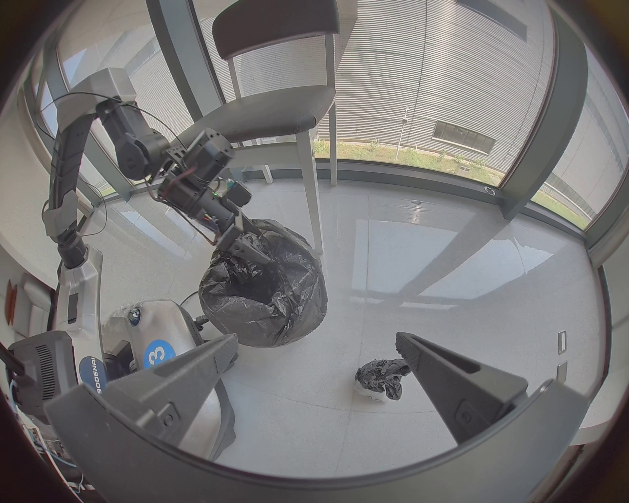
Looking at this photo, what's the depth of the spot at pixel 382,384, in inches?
11.0 inches
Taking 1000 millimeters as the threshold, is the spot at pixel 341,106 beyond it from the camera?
no
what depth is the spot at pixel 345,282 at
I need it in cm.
54.7 centimeters
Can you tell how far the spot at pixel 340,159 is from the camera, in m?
0.783 meters
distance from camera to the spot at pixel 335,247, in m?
0.617 meters
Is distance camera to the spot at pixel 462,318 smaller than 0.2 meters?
no
